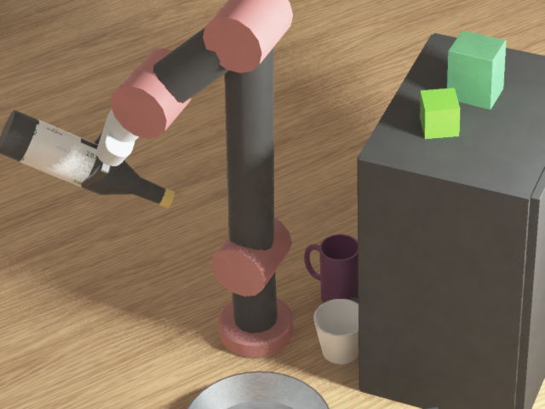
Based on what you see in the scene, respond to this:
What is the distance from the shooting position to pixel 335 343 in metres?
2.985

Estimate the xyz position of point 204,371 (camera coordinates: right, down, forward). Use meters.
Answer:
(-0.113, 0.277, 3.027)

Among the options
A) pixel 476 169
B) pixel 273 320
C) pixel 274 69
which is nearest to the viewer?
pixel 476 169

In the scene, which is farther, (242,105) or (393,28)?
(393,28)

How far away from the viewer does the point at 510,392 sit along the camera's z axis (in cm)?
283.9

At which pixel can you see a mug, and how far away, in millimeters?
(335, 267), 3063 millimeters

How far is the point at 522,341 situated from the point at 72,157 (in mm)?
791

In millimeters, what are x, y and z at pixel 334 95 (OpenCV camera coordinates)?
(122, -216, 3594)

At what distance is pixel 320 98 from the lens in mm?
3587

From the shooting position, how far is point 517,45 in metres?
3.698

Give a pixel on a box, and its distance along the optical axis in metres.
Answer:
[476,68], 2.704 metres

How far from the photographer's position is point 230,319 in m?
3.069

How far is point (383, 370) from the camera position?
9.592 feet

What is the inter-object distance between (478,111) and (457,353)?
38.3cm

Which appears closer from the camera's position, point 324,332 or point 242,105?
point 242,105

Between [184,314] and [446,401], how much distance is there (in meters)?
0.500

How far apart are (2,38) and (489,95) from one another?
1.392 m

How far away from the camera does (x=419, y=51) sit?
369.5 cm

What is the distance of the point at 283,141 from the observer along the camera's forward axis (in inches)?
137.26
